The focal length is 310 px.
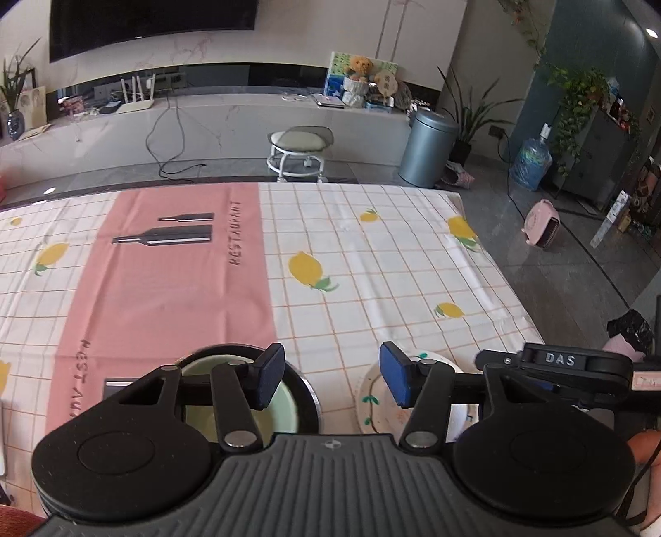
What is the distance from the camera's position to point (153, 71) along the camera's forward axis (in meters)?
1.15

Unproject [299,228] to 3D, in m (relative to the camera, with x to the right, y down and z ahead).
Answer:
(-0.050, -0.077, 0.487)

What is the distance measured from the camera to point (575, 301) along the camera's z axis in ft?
3.71

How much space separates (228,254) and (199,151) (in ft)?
4.00

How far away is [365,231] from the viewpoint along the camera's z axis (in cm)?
51.1

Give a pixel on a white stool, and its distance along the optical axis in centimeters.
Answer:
[299, 149], 122.3 centimeters

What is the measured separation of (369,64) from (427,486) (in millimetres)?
1766

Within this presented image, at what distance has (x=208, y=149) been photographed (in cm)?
136.2

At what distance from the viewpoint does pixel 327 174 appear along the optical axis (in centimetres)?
145.5

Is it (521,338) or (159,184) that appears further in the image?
(159,184)

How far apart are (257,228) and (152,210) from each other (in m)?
0.20

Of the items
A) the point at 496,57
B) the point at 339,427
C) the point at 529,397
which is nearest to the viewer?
the point at 529,397

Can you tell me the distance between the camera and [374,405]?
28.6cm

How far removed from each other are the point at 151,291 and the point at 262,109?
124.4 centimetres

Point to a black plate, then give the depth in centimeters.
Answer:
[307, 392], 21.4 centimeters

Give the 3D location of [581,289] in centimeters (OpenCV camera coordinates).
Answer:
(131.2, 6.8, 121.5)

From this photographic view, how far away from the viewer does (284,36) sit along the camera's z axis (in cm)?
121.2

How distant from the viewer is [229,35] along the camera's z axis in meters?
1.14

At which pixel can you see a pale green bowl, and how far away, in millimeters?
[285, 413], 203 millimeters

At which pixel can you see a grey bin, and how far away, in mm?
[429,147], 1391 mm

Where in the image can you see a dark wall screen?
[152,24]

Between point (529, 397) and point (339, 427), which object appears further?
point (339, 427)
